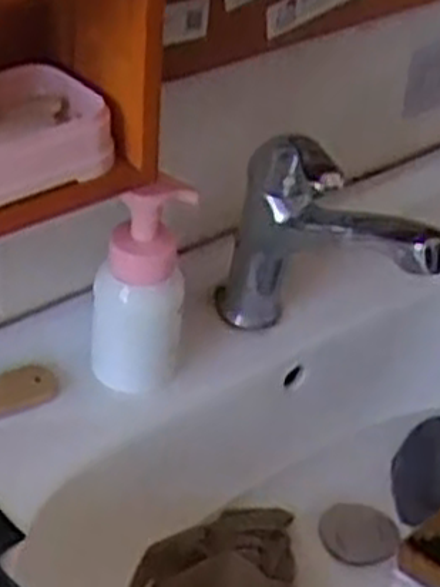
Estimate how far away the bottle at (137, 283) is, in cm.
72.4
